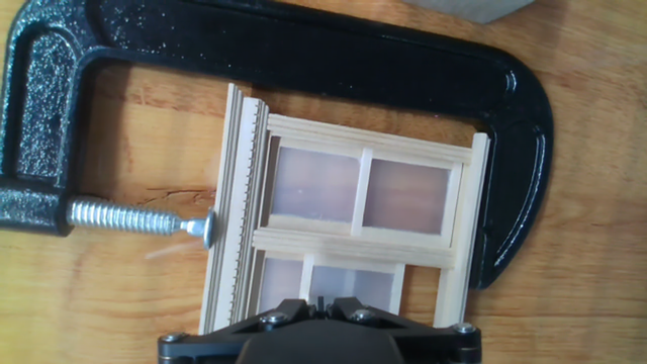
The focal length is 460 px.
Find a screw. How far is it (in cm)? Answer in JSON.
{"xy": [136, 218], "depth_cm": 23.3}
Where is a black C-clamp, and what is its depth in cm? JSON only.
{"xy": [302, 56], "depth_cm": 24.9}
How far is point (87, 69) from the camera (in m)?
0.231
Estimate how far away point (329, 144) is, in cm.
25.9
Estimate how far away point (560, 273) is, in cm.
29.9
